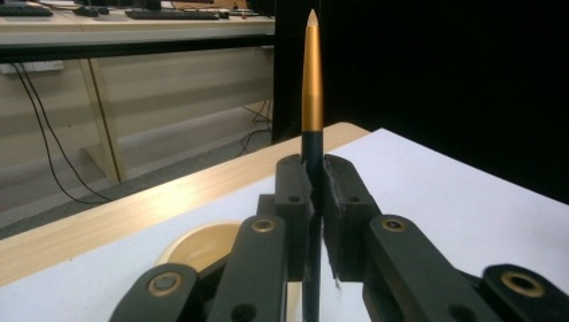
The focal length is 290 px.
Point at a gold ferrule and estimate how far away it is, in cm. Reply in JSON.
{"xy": [313, 94], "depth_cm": 8.8}
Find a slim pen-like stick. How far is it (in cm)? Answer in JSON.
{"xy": [313, 120], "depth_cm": 8.8}
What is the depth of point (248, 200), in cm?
40.4
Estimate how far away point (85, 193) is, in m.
1.355
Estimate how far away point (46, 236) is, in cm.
34.5
